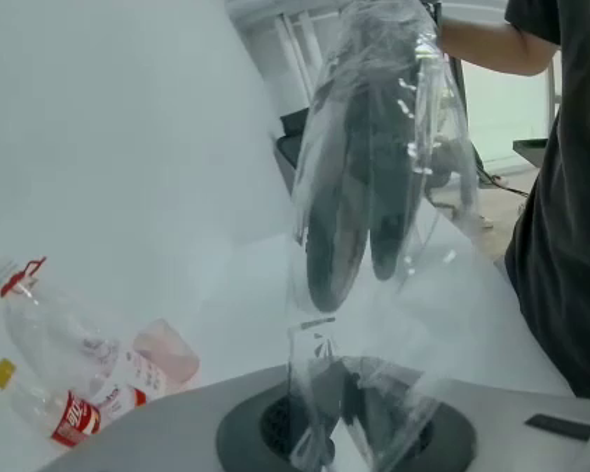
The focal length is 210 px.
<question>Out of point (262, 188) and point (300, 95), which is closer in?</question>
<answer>point (262, 188)</answer>
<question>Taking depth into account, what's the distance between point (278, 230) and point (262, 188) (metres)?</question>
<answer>0.238 metres</answer>
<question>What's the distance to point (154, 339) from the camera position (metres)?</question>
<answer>0.309 metres</answer>
